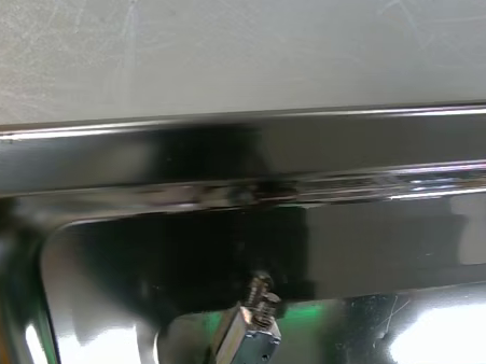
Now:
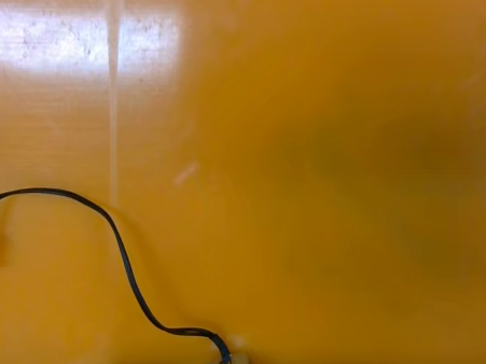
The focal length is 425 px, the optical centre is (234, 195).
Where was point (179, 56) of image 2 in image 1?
out of view
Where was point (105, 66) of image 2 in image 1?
out of view
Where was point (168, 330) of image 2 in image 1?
out of view
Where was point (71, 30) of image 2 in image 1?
out of view
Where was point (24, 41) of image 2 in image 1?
out of view
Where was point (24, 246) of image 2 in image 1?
out of view
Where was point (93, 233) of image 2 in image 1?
out of view
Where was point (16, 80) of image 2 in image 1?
out of view
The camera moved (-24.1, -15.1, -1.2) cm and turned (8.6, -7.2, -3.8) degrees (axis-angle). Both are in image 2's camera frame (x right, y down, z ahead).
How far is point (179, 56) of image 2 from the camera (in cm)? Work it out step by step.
Match in image 1: out of view, so can't triangulate
Depth by eye: about 9.2 cm
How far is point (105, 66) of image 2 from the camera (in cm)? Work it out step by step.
Match in image 1: out of view, so can't triangulate
Depth by eye: about 9.3 cm
